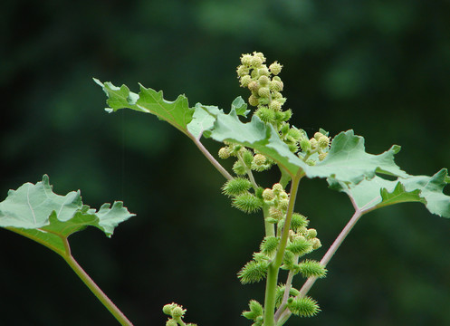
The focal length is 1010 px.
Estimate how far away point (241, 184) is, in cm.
59.4
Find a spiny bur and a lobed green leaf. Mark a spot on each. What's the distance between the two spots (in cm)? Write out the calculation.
Spiny bur: pixel (236, 186), depth: about 59.5 cm
Lobed green leaf: pixel (334, 163), depth: about 55.2 cm
Difference in the image plane: about 5.5 cm
Depth difference = 59.5 - 55.2 = 4.3 cm
Distance = sqrt(difference in the image plane^2 + depth difference^2) = sqrt(5.5^2 + 4.3^2) = 7.0 cm
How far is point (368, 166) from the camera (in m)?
0.543
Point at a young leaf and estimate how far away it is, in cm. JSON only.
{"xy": [149, 104], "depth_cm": 60.7}
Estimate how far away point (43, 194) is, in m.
0.620
